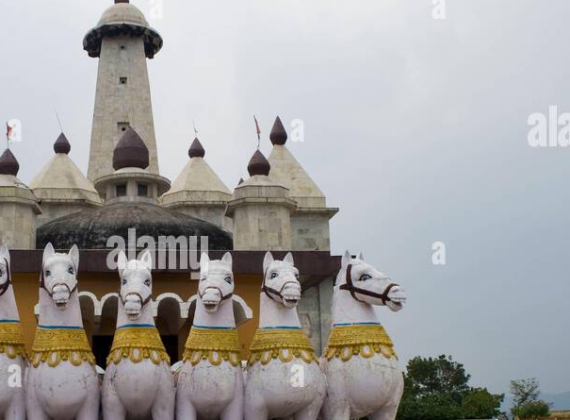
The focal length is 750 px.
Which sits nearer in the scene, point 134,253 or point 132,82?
point 134,253

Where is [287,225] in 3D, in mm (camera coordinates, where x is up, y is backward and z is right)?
(-465, -23083, 49)

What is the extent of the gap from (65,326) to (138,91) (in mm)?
18062

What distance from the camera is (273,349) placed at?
12.3 meters

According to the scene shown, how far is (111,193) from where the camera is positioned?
80.3 ft

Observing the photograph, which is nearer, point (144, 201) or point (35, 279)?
point (35, 279)

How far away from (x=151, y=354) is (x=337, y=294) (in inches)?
137

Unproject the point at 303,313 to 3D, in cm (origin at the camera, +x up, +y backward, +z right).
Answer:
(-319, -2331, 56)

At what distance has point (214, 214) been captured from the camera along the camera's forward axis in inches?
1002

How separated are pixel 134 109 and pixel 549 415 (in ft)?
147

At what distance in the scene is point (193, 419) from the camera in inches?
474

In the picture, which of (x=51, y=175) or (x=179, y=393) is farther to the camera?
(x=51, y=175)

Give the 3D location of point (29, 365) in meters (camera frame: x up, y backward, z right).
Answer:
(-2.60, -12.00, -4.29)

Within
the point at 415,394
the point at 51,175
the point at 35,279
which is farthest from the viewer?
the point at 415,394

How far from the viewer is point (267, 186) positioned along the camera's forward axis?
22586 millimetres

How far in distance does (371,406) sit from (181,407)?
3.14 meters

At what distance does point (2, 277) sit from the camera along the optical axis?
11.7m

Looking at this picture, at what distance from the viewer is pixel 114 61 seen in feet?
94.8

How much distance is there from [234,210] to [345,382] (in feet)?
36.5

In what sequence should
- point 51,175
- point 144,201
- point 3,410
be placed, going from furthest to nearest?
point 51,175 > point 144,201 > point 3,410

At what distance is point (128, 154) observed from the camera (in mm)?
22145

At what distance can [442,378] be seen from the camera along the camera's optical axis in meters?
81.4

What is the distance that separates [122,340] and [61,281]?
1.49 meters
